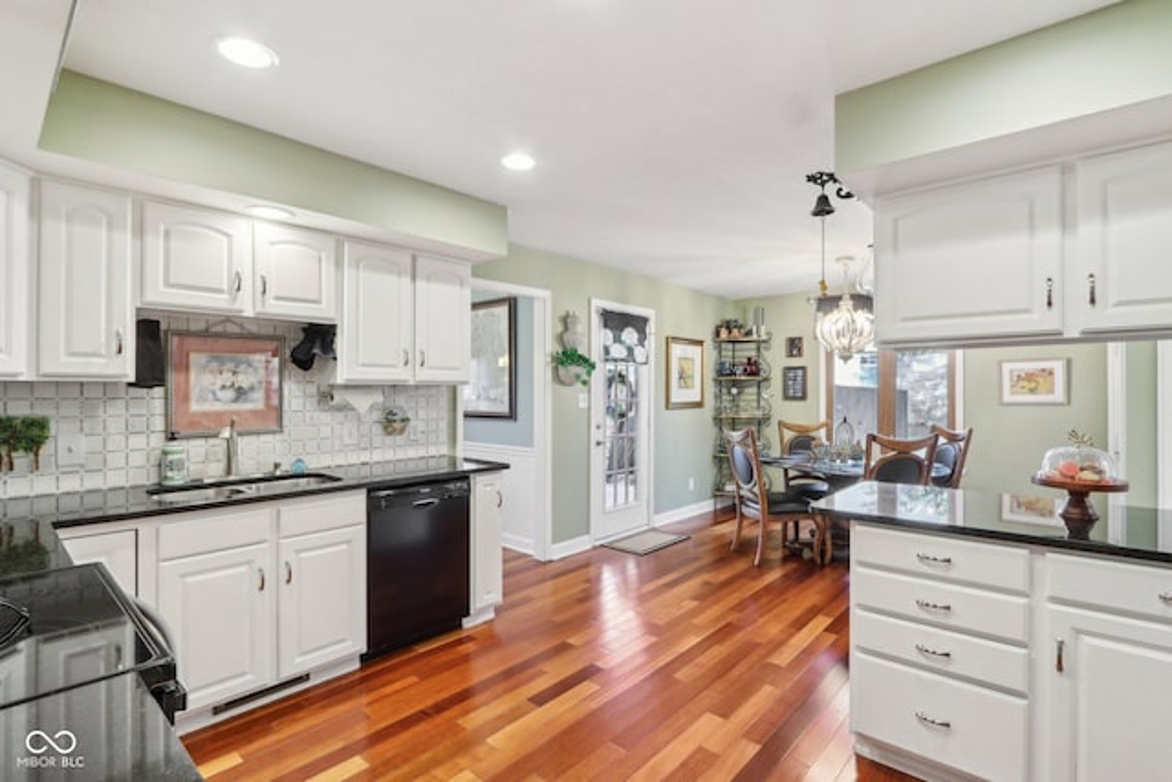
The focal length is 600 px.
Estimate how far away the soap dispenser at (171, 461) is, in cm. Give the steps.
Edge pixels: (173, 432), (173, 484)
True size ≈ 22.4 cm
Apparent size = 484 − 432 = 52 px
Distance = focal length × true size ÷ apparent size = 600 × 22.4 ÷ 52 = 258.5 cm
